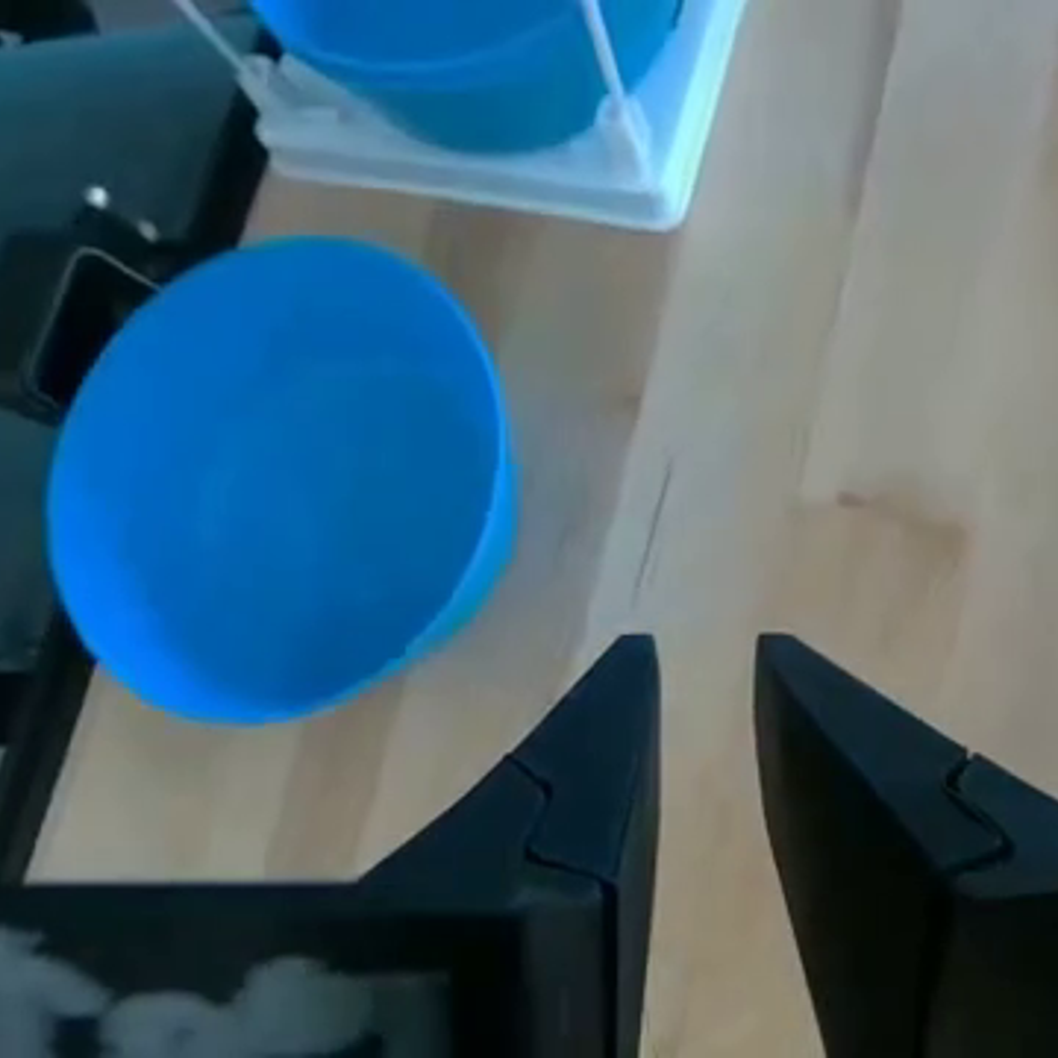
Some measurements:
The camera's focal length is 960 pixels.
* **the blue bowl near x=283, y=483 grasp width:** 11.5 cm
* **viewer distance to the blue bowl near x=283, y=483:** 26.8 cm
